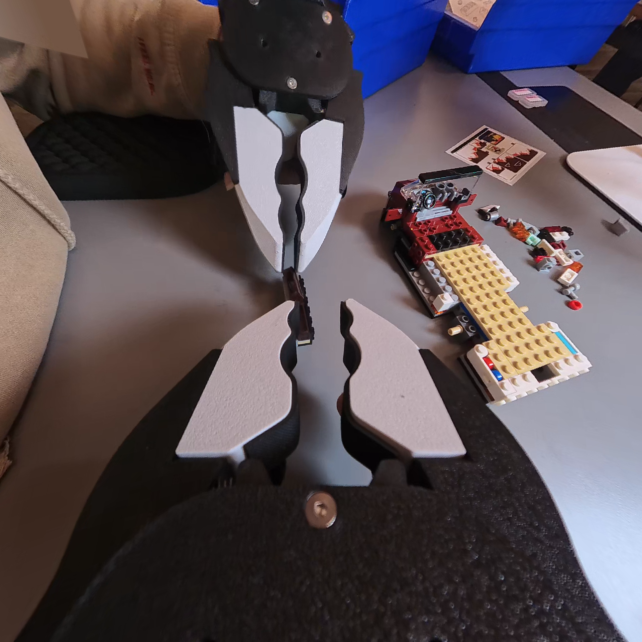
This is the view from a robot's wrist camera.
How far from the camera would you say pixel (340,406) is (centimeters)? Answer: 15.6
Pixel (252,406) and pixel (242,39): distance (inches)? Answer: 7.4
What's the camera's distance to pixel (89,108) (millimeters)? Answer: 272
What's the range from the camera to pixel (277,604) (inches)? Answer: 1.6
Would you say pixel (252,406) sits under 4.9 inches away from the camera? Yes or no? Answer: Yes.
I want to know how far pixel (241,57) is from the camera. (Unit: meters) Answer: 0.144
